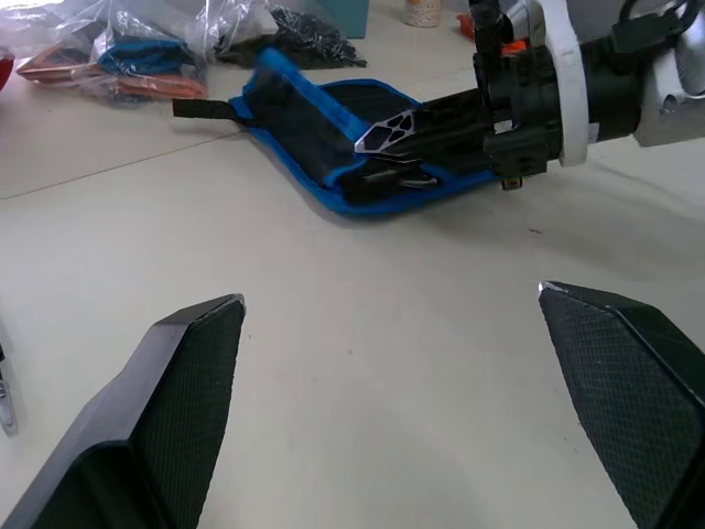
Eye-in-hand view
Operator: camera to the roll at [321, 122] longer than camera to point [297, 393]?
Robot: yes
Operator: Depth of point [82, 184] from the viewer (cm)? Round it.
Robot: approx. 26 centimeters
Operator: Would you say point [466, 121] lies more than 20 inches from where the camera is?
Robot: no
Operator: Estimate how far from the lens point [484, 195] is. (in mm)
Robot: approx. 295 millimeters
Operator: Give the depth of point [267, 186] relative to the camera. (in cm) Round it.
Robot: approx. 28 centimeters
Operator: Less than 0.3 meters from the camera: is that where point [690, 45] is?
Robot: yes
